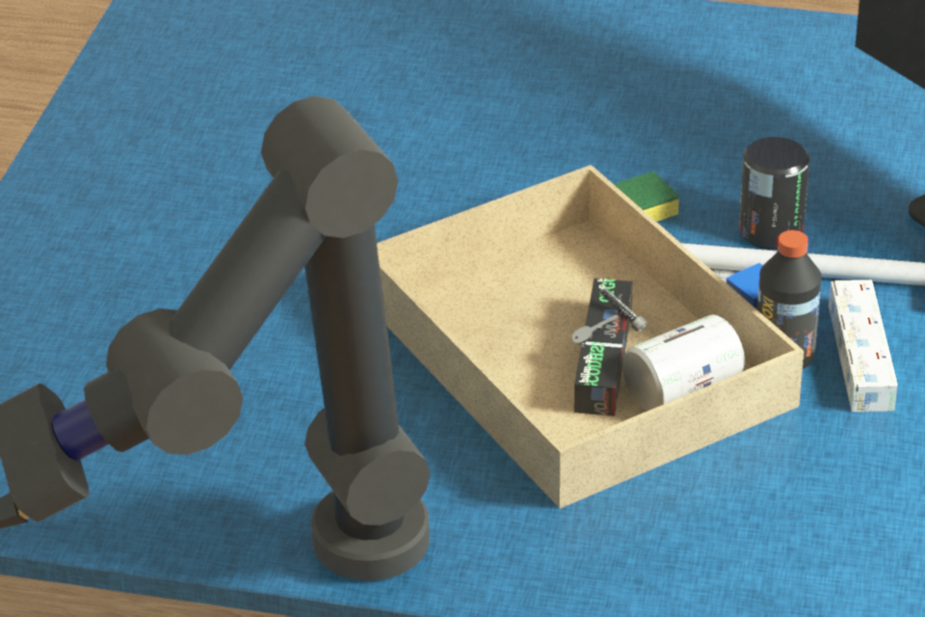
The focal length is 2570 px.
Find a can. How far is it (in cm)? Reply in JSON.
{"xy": [682, 362], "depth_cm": 266.6}
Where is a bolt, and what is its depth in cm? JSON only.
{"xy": [624, 310], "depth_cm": 276.1}
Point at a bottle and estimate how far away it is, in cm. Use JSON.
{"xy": [792, 292], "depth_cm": 269.1}
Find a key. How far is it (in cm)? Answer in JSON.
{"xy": [589, 332], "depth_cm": 273.6}
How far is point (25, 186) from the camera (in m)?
3.052
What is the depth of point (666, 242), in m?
2.832
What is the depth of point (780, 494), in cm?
260.4
